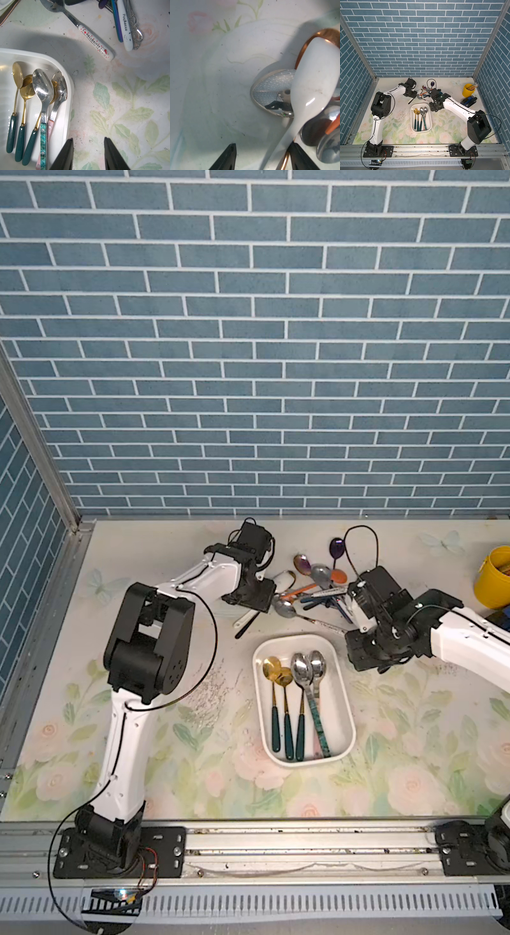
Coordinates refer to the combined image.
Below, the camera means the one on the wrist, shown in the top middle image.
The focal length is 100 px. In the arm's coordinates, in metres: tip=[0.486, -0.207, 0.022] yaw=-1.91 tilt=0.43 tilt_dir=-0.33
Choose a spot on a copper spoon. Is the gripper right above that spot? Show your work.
Copper spoon: at (336, 35)
Spot straight below the gripper: (263, 140)
Offset right in the image: about 0.063 m
Offset up in the image: about 0.093 m
Image right, in the arm's axes = (cos(yaw), sin(yaw)) = (cos(-1.91), sin(-1.91)) = (-0.333, -0.943)
Image up, in the arm's axes = (-sin(yaw), cos(yaw)) = (0.943, -0.333)
Move = offset right * image right + offset up * image up = 0.063 * (-0.333, -0.943) + 0.093 * (0.943, -0.333) = (0.067, -0.090) m
Goal = tip + move = (0.486, -0.207) + (0.067, -0.090) = (0.553, -0.297) m
Distance to move = sqrt(0.067^2 + (-0.090)^2) = 0.112 m
Lined up (within 0.02 m)? 0.112 >= 0.02, so no
